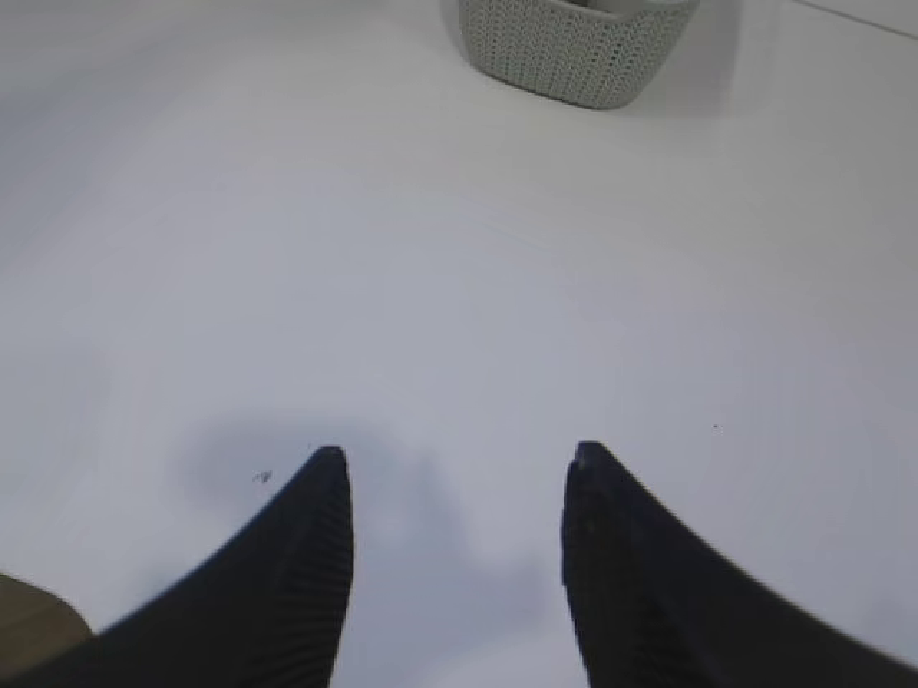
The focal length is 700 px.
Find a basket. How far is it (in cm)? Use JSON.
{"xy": [555, 49], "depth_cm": 43.0}
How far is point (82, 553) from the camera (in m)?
0.294
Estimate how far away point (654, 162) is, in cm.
45.3
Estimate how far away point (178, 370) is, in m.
0.340
